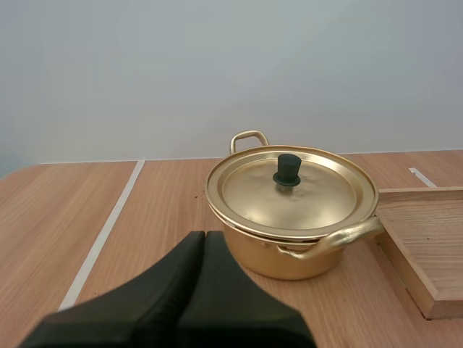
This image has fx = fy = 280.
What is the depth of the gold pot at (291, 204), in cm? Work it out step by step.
Actual size ≈ 15.9 cm
Opposite edges: (205, 186), (372, 236)
Size in pixels = √((372 - 205)² + (236 - 186)²) = 174 px
Depth = focal length · actual size / size in pixels = 280 · 15.9 / 174 = 25.6 cm
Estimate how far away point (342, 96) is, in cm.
44.7
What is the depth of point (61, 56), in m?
0.402
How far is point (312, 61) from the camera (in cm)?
41.7
